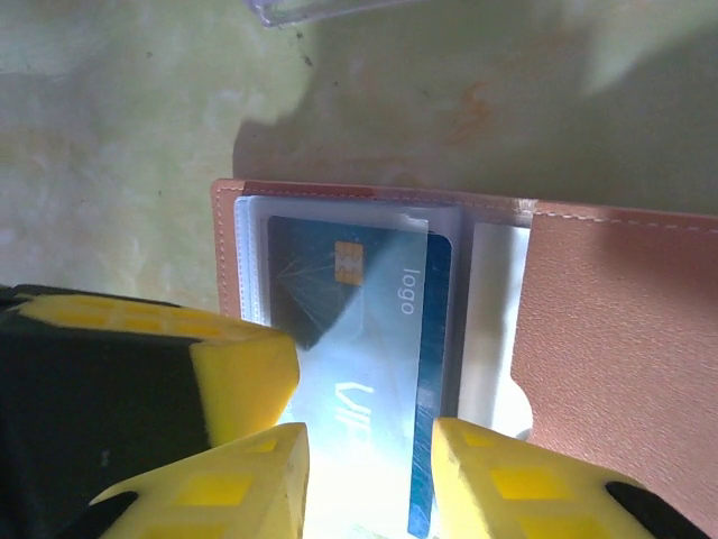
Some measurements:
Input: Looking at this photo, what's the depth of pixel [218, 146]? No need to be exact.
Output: 15 centimeters.
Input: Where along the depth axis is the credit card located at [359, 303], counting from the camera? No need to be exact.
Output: Maybe 12 centimeters.
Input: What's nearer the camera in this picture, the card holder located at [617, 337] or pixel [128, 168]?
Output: The card holder located at [617, 337] is closer.
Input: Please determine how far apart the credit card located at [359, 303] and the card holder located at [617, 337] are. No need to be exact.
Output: I'd say 6 centimeters.
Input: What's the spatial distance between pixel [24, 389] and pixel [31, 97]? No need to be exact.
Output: The distance is about 17 centimeters.
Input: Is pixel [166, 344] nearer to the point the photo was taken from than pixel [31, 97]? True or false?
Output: true
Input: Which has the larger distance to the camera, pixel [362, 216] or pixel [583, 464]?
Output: Pixel [362, 216] is deeper.
